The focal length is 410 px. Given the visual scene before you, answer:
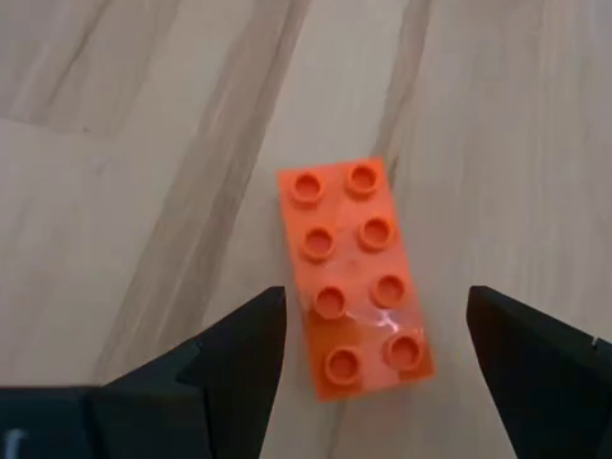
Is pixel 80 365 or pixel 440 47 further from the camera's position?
pixel 440 47

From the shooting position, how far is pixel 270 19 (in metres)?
0.165

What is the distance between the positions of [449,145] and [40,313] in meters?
0.145

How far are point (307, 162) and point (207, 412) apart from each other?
100 mm

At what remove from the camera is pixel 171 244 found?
0.446ft

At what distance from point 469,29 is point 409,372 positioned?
14.0 cm

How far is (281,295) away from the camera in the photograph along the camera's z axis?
101 mm

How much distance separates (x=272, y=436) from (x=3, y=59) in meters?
0.162

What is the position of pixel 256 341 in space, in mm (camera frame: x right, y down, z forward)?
(-9, 21, 80)

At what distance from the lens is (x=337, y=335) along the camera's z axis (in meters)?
0.108

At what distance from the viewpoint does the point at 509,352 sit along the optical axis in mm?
82

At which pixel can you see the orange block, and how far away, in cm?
(355, 277), 11.3 cm

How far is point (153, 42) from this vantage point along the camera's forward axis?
0.528 feet

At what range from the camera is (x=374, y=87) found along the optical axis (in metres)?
0.156

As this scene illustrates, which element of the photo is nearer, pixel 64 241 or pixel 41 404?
pixel 41 404

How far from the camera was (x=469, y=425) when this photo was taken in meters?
0.118

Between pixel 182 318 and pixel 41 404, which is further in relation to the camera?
pixel 182 318

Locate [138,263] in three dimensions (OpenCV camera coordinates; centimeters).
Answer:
(-5.3, 1.1, 13.4)
